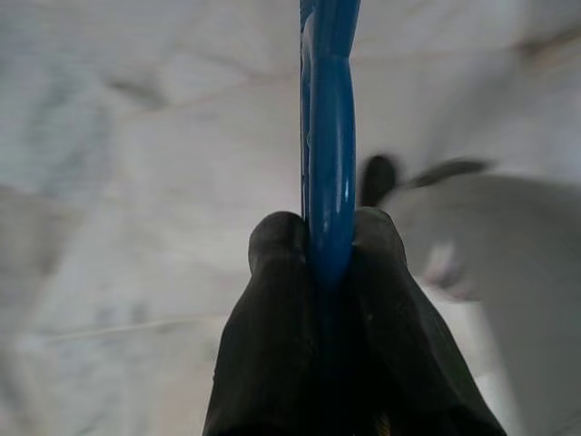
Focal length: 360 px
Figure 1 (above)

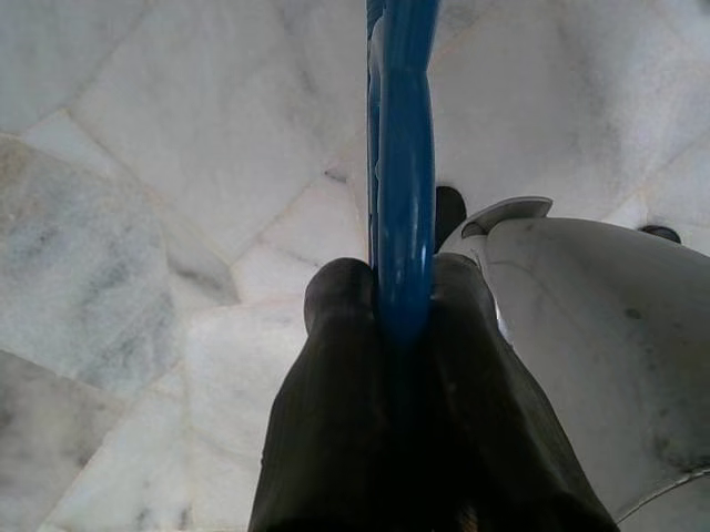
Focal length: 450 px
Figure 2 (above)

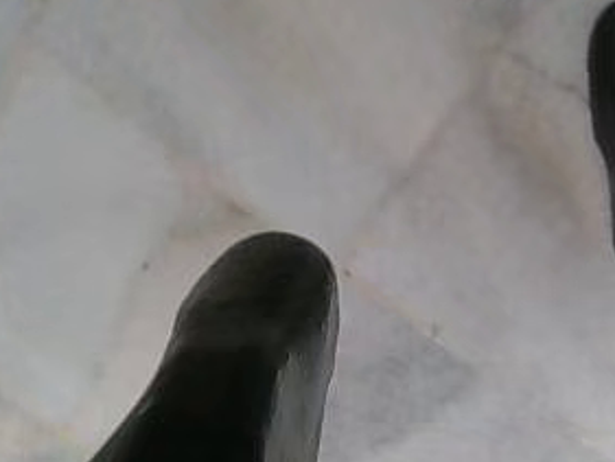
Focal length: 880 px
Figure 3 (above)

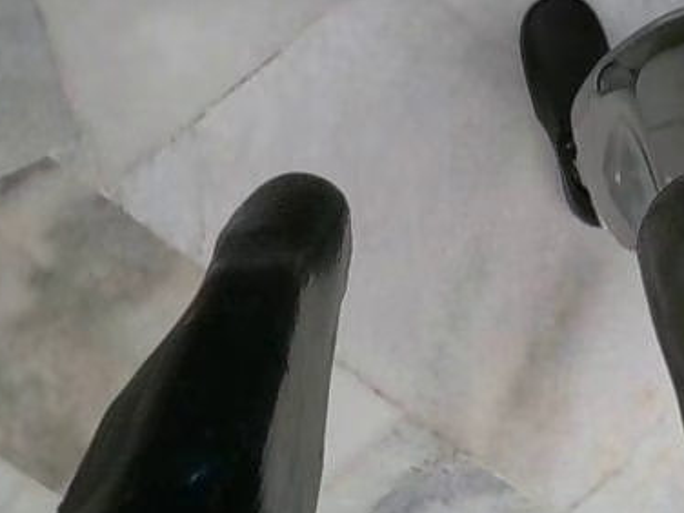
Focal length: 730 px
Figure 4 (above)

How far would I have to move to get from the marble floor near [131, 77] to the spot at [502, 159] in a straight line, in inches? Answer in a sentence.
The distance from the marble floor near [131, 77] to the spot at [502, 159] is 12.4 inches.
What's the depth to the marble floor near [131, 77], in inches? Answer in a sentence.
In camera coordinates, the marble floor near [131, 77] has a depth of 24.5 inches.
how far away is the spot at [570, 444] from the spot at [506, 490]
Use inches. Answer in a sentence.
From the spot at [506, 490] to the spot at [570, 444] it is 2.9 inches.
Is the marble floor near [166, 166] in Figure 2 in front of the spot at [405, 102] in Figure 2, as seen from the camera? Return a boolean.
false
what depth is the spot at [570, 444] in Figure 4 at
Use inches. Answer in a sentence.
The z-distance from the camera to the spot at [570, 444] in Figure 4 is 25.9 inches.
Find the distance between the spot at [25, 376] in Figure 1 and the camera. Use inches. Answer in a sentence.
The scene depth at the spot at [25, 376] in Figure 1 is 31.0 inches.
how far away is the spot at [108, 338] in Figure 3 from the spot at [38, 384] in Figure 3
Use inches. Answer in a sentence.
A string stretched from the spot at [38, 384] in Figure 3 to the spot at [108, 338] in Figure 3 would measure 2.8 inches.
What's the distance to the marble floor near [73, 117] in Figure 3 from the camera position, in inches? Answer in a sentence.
The depth of the marble floor near [73, 117] in Figure 3 is 25.4 inches.
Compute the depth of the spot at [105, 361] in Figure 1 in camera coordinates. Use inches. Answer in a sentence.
The spot at [105, 361] in Figure 1 sits 29.8 inches from the camera.
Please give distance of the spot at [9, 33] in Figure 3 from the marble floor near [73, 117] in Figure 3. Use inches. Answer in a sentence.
In the real scene, the spot at [9, 33] in Figure 3 and the marble floor near [73, 117] in Figure 3 are separated by 2.7 inches, point to point.
